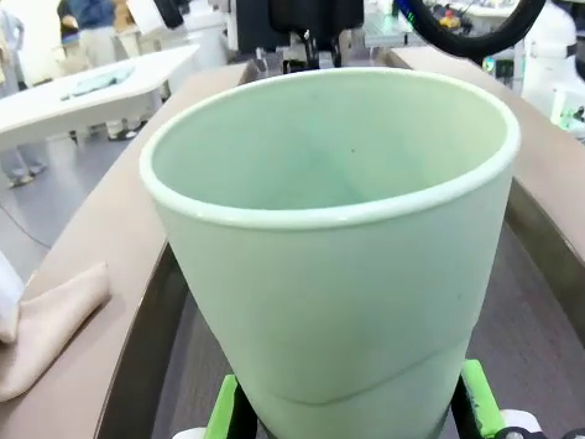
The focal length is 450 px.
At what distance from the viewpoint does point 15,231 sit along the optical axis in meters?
2.48

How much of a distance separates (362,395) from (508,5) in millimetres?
2613

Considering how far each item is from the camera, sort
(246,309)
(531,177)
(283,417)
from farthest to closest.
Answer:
(531,177) → (283,417) → (246,309)

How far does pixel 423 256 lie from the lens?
0.07 m

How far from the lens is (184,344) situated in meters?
0.27

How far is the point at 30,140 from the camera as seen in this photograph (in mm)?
1113

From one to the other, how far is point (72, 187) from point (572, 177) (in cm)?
316.4

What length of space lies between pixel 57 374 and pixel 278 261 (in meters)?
0.27

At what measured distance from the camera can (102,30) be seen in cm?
326.4

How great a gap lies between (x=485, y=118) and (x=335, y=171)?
0.05m

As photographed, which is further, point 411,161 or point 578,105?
point 578,105

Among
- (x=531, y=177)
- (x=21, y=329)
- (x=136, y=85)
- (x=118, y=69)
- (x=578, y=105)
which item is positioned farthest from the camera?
(x=118, y=69)

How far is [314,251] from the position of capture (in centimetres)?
6.6

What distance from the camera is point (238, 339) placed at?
0.09 m

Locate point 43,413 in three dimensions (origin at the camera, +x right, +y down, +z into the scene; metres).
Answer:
(-0.160, 0.120, 0.235)

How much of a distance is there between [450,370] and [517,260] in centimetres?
23.6

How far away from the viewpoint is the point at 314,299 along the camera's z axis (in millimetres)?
72

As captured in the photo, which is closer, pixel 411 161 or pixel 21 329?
pixel 411 161

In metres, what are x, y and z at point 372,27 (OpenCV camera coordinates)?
(0.426, -1.057, 2.289)

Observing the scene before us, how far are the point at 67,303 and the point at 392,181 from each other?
29.8cm

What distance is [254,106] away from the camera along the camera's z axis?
11.8 cm

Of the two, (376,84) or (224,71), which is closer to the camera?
(376,84)

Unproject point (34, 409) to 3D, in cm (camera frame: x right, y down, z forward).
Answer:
(-16.9, 12.0, 23.9)
